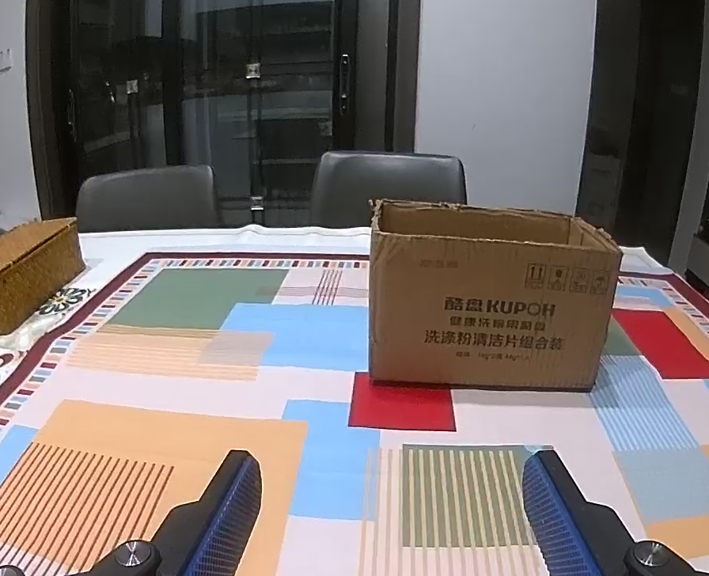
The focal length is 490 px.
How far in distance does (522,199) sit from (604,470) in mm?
1384

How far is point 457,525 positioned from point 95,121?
2068mm

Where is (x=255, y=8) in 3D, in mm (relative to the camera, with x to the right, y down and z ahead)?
(-366, -1006, 1518)

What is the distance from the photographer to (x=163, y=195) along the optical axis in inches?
40.63

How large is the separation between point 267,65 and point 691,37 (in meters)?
2.533

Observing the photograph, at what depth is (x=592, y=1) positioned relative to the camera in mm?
1282

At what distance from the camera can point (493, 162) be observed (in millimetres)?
1559

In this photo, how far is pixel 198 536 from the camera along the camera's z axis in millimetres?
80

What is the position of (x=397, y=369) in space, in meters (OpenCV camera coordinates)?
(0.041, 0.077, 0.457)

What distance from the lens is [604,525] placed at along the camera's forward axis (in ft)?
0.257

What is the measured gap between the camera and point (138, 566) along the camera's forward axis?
0.069 meters

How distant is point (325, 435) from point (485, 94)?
1.386 metres

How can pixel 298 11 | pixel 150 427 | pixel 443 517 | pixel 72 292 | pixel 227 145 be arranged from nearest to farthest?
pixel 443 517 → pixel 150 427 → pixel 72 292 → pixel 298 11 → pixel 227 145

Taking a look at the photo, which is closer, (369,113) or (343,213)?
(343,213)

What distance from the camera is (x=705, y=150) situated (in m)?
2.160

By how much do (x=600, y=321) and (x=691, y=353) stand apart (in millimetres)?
227

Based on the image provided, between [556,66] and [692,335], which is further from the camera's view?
[556,66]

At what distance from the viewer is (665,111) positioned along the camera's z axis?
2662 millimetres

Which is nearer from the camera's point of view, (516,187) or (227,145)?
(516,187)

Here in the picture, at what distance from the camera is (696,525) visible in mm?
279

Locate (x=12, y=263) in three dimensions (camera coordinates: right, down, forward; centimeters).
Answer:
(-49.3, -4.7, 57.5)

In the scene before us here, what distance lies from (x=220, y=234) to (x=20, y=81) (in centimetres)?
151.1

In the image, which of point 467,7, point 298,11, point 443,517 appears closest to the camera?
point 443,517
